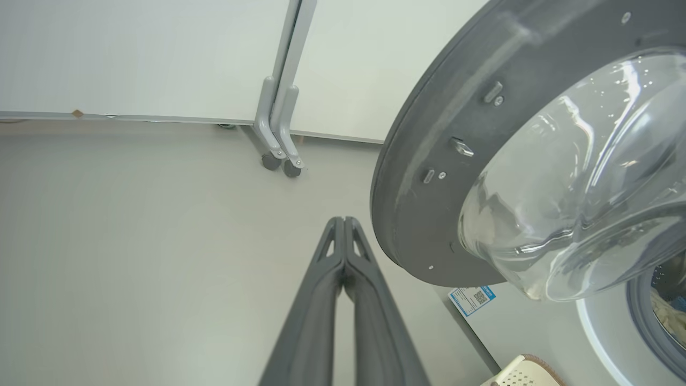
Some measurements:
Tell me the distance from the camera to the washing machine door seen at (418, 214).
10.3 in
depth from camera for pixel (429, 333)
24.2 in
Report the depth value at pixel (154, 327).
17.0 in
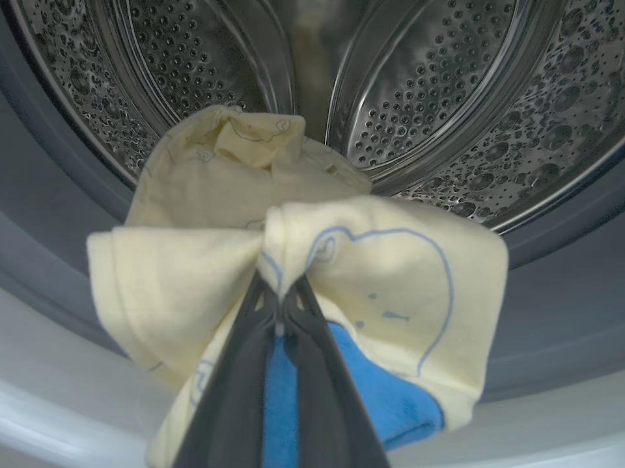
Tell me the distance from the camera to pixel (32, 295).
3.7 in
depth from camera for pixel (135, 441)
6.1 in
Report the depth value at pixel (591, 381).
5.0 in
